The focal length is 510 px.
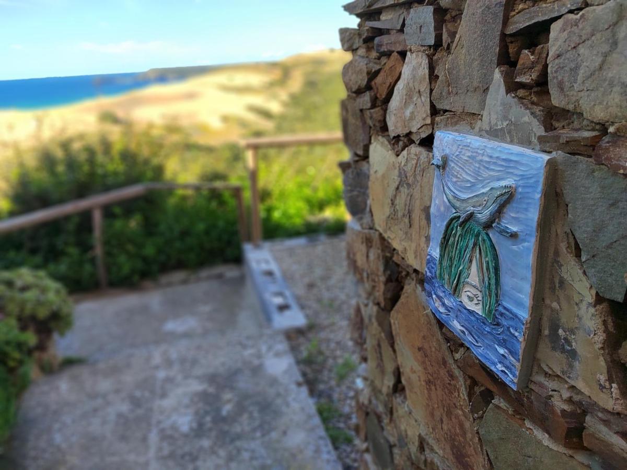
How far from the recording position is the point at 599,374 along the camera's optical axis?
69cm

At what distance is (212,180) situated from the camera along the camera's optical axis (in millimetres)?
6590

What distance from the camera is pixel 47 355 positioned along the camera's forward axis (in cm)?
329

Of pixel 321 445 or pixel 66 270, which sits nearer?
pixel 321 445

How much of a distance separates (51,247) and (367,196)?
4.82m

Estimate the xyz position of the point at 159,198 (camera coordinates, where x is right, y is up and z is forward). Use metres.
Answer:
(-1.77, 0.42, 5.81)

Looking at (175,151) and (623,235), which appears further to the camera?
(175,151)

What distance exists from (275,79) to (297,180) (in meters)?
5.71

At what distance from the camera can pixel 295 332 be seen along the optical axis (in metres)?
3.38

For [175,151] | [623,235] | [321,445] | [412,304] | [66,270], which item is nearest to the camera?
[623,235]

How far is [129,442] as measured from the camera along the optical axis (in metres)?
2.34

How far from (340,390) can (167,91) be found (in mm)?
8645

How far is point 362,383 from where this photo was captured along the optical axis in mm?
1835

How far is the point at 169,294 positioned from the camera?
4.96 meters

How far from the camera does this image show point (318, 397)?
270 centimetres

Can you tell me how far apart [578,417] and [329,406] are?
1.95m

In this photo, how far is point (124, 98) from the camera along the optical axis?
9273mm

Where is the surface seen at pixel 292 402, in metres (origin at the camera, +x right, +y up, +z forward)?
(-0.10, -0.82, 2.48)

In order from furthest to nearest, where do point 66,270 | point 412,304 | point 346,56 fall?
1. point 346,56
2. point 66,270
3. point 412,304

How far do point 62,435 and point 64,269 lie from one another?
303 centimetres

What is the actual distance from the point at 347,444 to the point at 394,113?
64.2 inches

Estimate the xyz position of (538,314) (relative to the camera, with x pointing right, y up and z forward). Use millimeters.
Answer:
(345, -122, 775)

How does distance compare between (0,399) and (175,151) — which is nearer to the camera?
(0,399)
